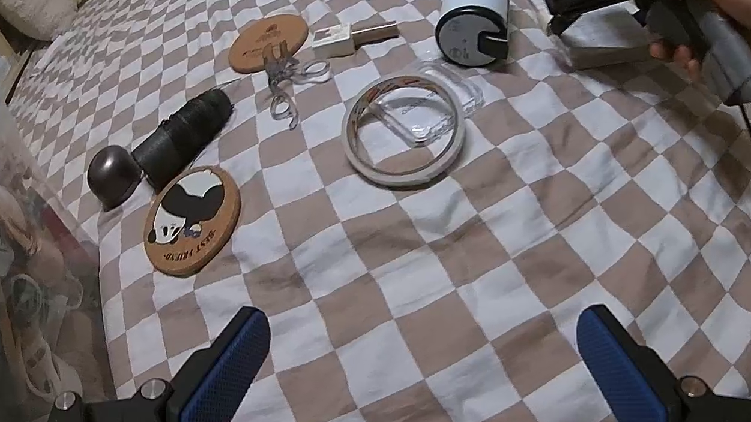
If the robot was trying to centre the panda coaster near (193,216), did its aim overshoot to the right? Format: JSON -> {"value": "yes"}
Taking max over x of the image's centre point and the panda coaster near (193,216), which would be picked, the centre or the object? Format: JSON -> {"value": "the centre"}
